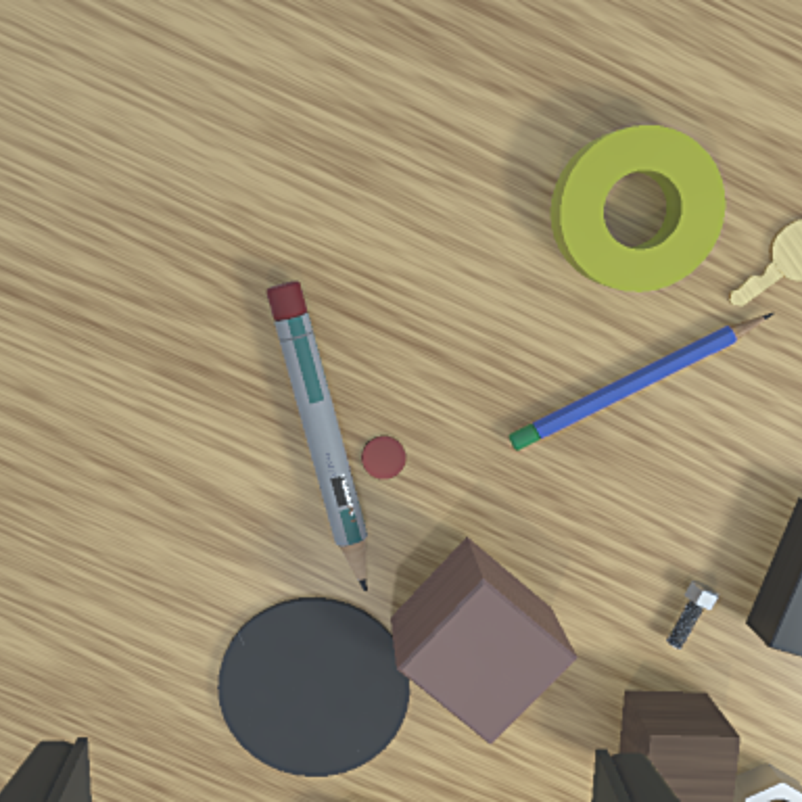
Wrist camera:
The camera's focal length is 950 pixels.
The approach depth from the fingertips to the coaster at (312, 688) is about 26.6 centimeters.
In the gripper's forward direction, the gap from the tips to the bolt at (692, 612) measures 26.5 centimeters.
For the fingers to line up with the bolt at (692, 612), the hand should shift 16.0 centimeters to the right.
